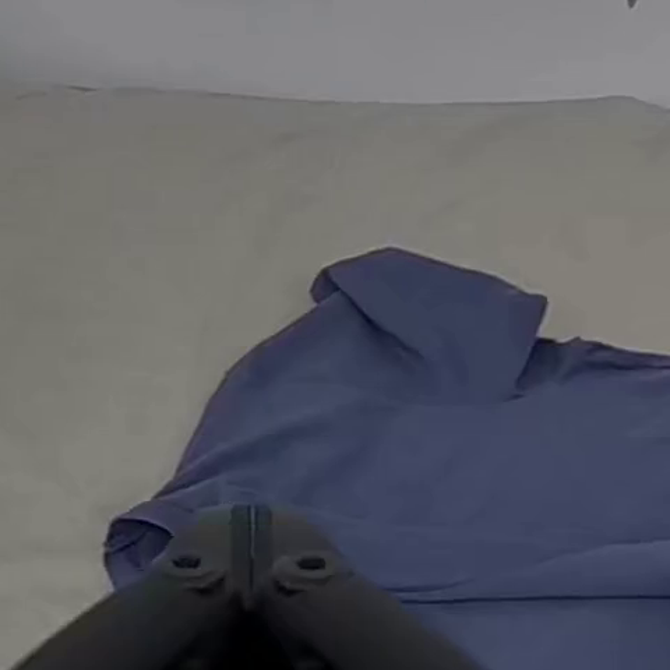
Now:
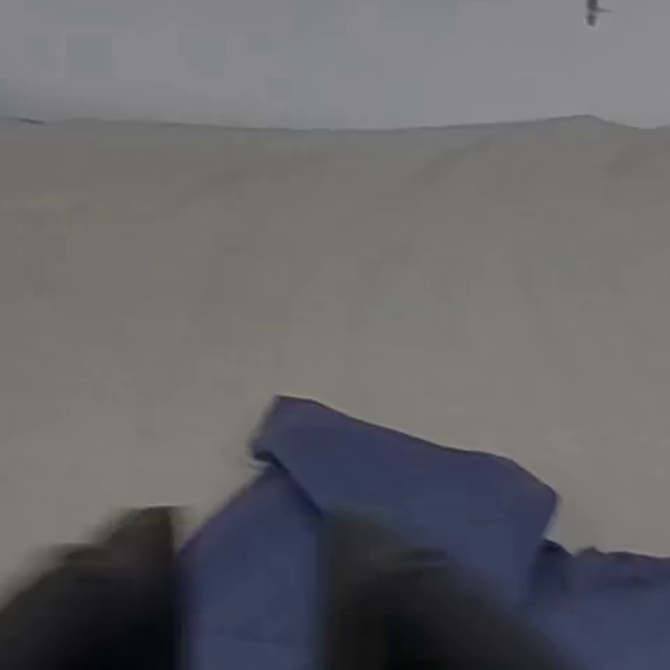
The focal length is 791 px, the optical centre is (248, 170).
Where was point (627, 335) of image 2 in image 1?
[663, 288]
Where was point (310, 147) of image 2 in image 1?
[357, 116]
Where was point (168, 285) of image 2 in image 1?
[224, 232]
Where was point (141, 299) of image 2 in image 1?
[199, 243]
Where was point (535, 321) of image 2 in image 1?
[575, 272]
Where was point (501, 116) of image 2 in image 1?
[542, 95]
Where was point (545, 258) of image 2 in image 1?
[584, 219]
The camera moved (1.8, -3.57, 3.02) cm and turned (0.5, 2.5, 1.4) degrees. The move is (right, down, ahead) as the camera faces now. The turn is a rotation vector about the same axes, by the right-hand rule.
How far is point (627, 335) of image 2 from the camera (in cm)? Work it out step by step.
Same point in image 1: (663, 288)
Lens distortion: too large to triangulate
Depth ≈ 56.0 cm
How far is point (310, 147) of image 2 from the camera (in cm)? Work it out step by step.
Same point in image 1: (357, 116)
Lens distortion: small
Corrected for the turn = (357, 116) rotated by (-0.5, -2.5, -1.4) degrees = (321, 121)
Disparity in y = 121 − 147 = -26 px
Pixels from centre = 121 − 170 = -49 px
Depth = (focal length × move down − pixels from centre × move ahead) ÷ disparity = (791 × (-3.57) − (-49) × 3.02) ÷ (-26) = (-2823.87 − (-147.98)) ÷ (-26) = -2675.89 ÷ (-26) = 102.9 cm
